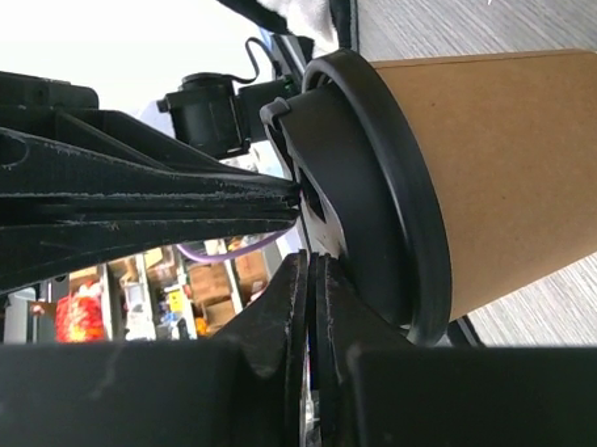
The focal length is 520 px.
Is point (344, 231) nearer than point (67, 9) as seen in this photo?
Yes

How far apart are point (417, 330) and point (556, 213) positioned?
4.6 cm

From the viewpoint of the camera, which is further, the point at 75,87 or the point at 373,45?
the point at 373,45

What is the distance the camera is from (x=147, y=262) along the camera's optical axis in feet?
14.445

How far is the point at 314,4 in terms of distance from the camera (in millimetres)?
377

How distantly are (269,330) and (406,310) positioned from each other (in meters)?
0.047

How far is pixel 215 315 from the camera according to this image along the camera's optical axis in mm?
4082

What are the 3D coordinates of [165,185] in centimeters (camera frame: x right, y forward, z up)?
(-3.7, 14.4, 1.1)

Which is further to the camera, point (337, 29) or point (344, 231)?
point (337, 29)

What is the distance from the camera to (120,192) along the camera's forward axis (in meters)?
0.140

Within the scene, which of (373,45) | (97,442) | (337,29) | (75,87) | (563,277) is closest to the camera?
(97,442)

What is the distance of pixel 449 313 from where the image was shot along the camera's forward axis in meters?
0.125

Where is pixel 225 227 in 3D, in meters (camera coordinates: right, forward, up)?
(-0.022, 0.154, -0.001)

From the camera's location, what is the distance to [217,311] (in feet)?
13.415

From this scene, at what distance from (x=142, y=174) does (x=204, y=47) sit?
0.749 meters

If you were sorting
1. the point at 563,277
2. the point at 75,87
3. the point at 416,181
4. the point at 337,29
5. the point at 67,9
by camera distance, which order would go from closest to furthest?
1. the point at 416,181
2. the point at 75,87
3. the point at 563,277
4. the point at 337,29
5. the point at 67,9

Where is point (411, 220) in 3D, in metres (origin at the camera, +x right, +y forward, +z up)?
(0.025, 0.111, 0.001)

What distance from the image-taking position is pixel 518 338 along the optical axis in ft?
0.839

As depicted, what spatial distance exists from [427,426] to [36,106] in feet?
0.531

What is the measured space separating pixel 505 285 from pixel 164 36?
0.775 metres

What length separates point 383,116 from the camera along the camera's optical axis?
114mm

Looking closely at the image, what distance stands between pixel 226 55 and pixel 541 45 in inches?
29.00

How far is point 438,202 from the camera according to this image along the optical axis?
0.372ft
